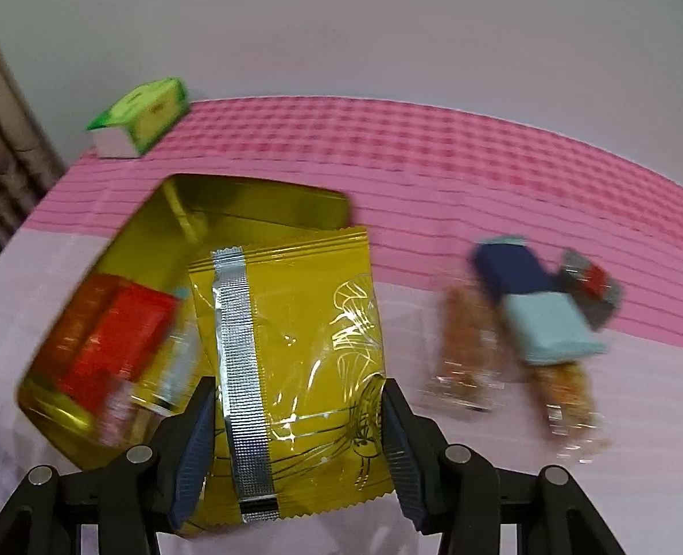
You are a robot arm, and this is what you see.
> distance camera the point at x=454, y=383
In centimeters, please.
Approx. 19 centimeters.
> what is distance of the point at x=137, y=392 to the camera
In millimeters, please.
Approx. 176 millimeters.
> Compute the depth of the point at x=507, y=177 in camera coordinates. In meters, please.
Approx. 0.33 meters.
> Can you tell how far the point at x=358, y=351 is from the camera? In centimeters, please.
Approx. 11 centimeters.
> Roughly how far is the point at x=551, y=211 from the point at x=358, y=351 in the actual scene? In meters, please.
Approx. 0.29 meters.
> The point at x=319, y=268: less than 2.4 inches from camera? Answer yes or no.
No.
